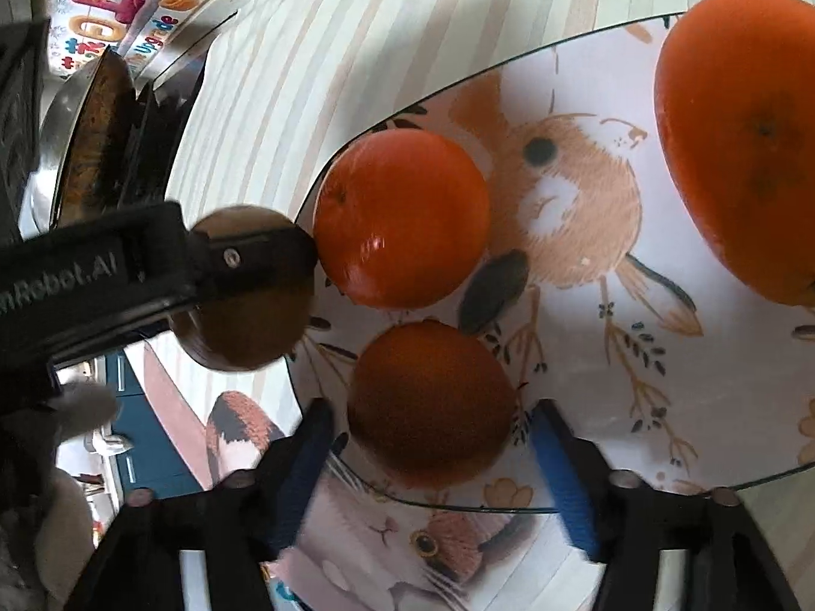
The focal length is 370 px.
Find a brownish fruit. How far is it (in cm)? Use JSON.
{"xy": [431, 407], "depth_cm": 9.6}
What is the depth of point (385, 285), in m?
0.11
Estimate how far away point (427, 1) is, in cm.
16.6
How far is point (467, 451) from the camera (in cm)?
9.8
